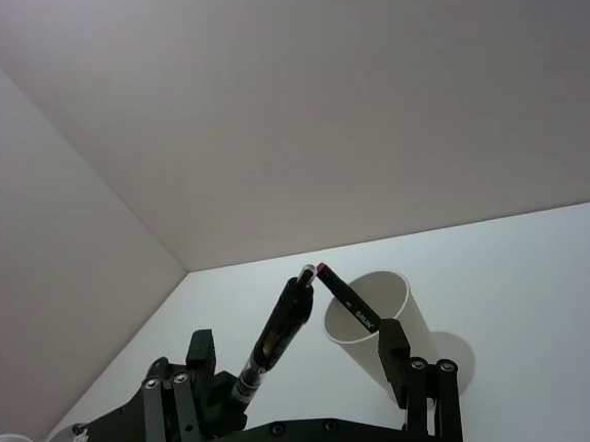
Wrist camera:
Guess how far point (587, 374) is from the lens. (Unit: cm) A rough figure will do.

Approx. 33 centimetres

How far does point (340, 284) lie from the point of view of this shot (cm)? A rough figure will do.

Approx. 39 centimetres

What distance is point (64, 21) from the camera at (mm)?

Approx. 649 millimetres

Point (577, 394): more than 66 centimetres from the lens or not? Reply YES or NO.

NO

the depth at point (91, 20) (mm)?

Approx. 621 millimetres

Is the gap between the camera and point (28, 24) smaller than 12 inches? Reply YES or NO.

NO

